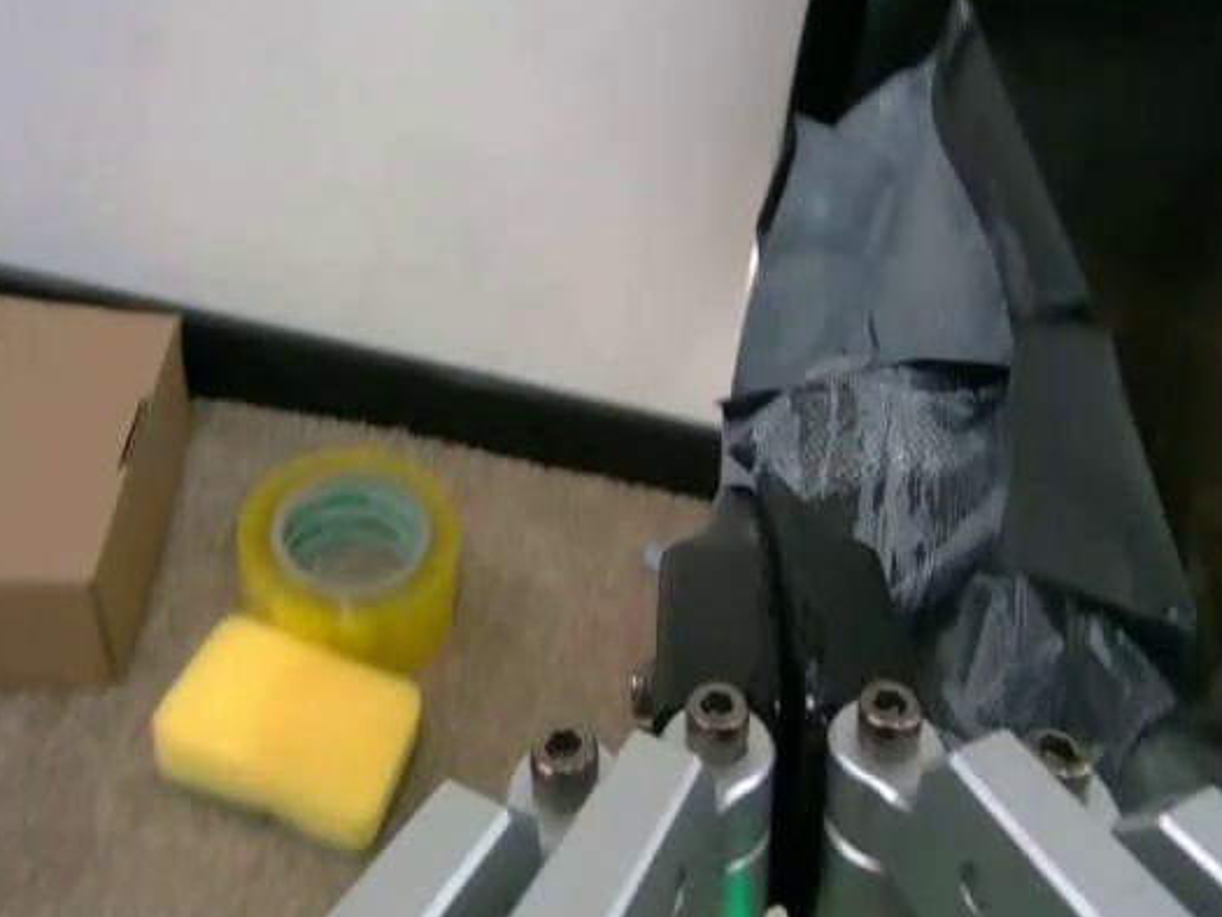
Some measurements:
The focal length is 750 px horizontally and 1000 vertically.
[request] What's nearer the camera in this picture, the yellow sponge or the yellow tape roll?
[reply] The yellow sponge, it seems.
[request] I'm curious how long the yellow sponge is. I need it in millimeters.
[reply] around 115 mm
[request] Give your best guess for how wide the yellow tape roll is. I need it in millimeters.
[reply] Probably around 123 mm.
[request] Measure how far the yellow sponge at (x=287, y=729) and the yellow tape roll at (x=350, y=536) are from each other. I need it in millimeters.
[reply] Roughly 126 mm in a straight line.
